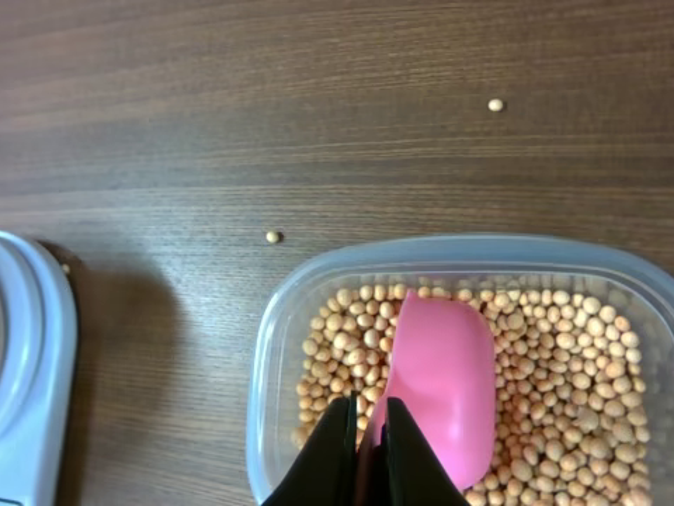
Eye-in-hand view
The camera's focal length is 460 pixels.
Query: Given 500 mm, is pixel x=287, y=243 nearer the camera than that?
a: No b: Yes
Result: b: Yes
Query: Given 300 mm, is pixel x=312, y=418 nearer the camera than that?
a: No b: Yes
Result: b: Yes
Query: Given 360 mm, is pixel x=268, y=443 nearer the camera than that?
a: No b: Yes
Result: b: Yes
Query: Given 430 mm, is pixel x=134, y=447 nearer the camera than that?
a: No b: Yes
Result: b: Yes
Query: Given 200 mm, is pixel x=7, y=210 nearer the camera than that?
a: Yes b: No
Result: b: No
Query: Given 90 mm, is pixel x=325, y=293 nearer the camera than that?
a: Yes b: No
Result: b: No
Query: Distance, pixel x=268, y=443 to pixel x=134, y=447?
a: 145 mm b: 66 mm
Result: a: 145 mm
